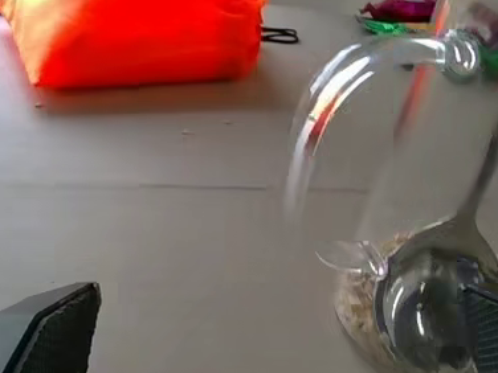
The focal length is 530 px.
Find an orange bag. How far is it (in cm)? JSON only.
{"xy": [178, 23], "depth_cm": 32.8}
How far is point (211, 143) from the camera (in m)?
0.316
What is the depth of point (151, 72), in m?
0.333
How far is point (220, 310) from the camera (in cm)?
20.2
